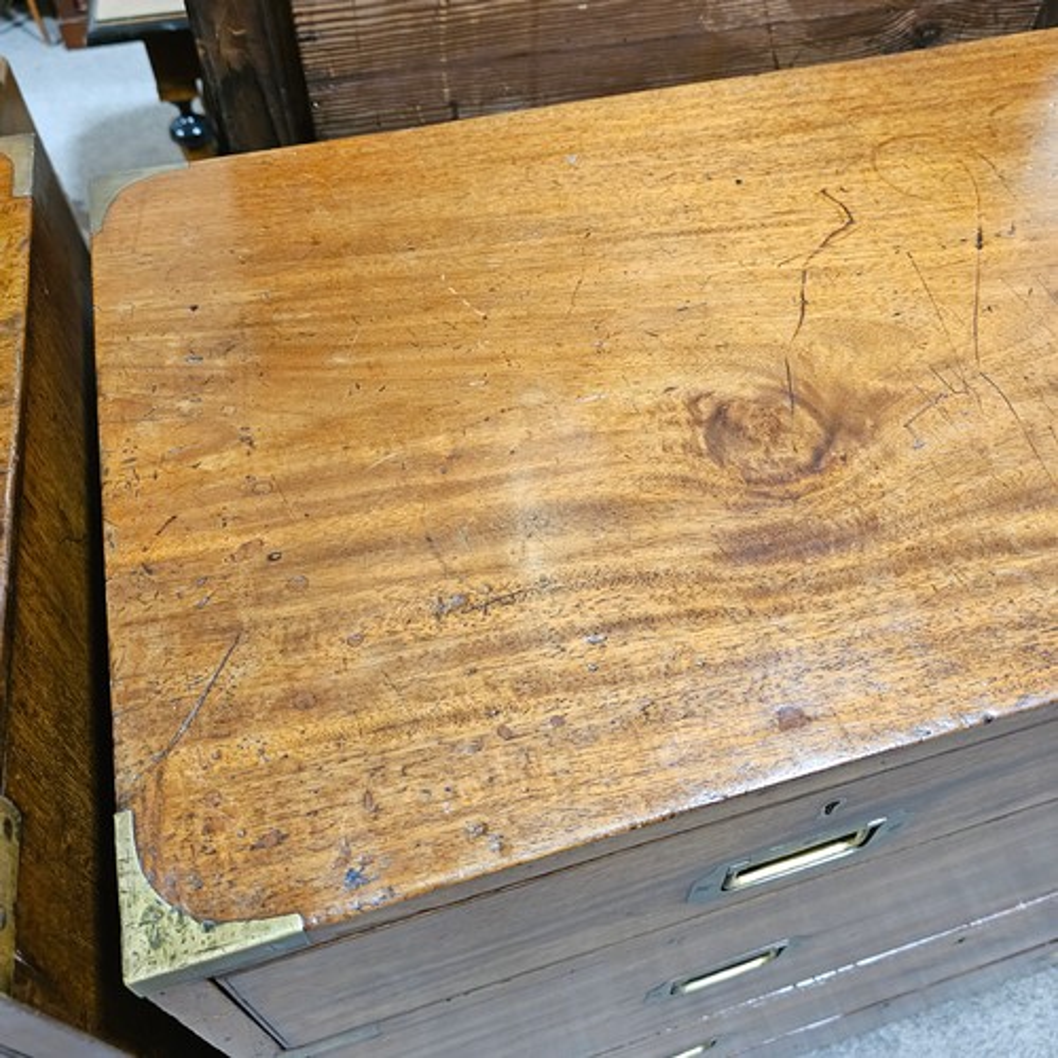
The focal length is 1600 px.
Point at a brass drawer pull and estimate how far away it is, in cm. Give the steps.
Pixel: (788, 860)
Edges: (688, 894), (900, 822)
Span in the image = √((900 - 688)² + (894 - 822)²) = 224 px
Real span ≈ 9.8 cm
Distance = focal length × real span / span in the image = 1600 × 9.8 / 224 = 70.0 cm
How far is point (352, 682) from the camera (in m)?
0.609
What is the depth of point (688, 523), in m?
0.650
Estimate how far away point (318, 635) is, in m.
0.619
